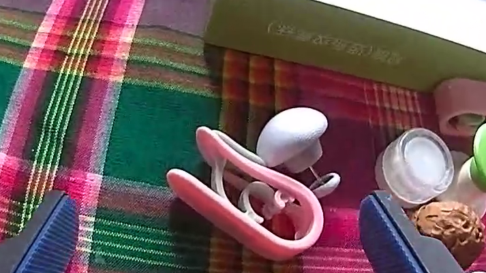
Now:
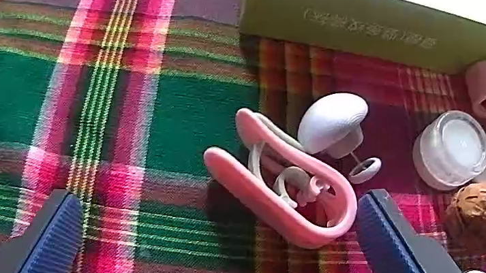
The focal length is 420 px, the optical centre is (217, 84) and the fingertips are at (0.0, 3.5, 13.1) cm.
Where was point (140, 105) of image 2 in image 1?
[102, 113]
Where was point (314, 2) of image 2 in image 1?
[280, 16]
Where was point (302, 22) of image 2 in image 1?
[267, 35]
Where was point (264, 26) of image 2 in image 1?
[228, 38]
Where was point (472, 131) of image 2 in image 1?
[436, 149]
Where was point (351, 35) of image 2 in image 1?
[316, 49]
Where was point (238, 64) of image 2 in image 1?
[201, 74]
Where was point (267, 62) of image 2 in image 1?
[230, 74]
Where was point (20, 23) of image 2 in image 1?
out of view
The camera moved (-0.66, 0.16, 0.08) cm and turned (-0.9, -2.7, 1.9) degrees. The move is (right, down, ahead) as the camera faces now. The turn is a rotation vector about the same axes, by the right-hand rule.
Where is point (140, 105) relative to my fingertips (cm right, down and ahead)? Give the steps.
In image 1: (102, 113)
Lens distortion: too large to triangulate
Depth by eye ≈ 14.3 cm
Right of the camera = (x − centre x) × depth / focal length = (140 − 217) × 14.3 / 420 = -2.6 cm
Down from the camera = (y − centre y) × depth / focal length = (105 − 84) × 14.3 / 420 = 0.7 cm
From the fingertips = (right, down, depth) − fingertips = (-2.6, 0.7, 14.3) − (0.0, 3.5, 13.1) = (-2.6, -2.8, 1.2) cm
Between the fingers? no
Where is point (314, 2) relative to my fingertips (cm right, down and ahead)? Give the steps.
In image 1: (280, 16)
Lens distortion: too large to triangulate
Depth by eye ≈ 14.7 cm
Right of the camera ≈ 3.5 cm
Down from the camera ≈ -3.0 cm
From the fingertips = (right, down, depth) − fingertips = (3.5, -3.0, 14.7) − (0.0, 3.5, 13.1) = (3.5, -6.5, 1.6) cm
Between the fingers? no
